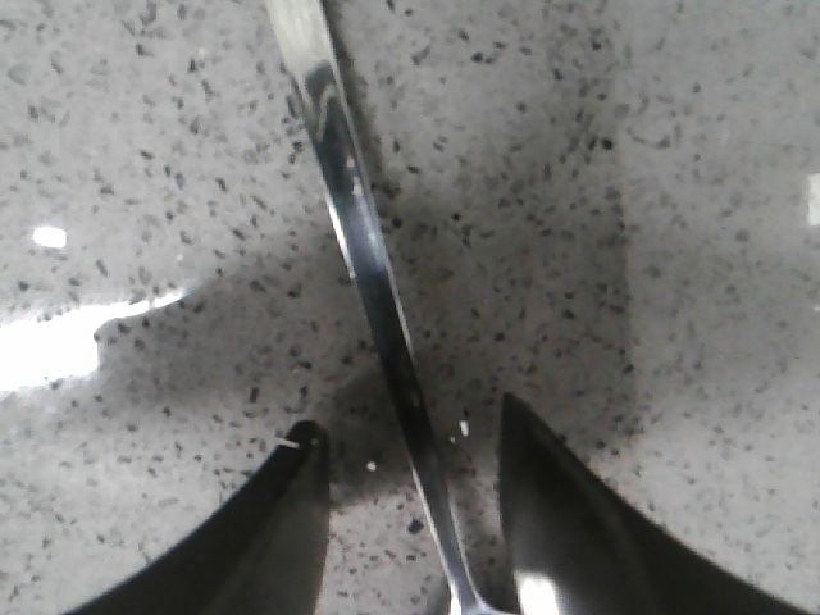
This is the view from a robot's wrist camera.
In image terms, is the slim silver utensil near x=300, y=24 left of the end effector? Yes
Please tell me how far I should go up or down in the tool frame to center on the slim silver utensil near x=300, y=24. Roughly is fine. Up: 0.08 m
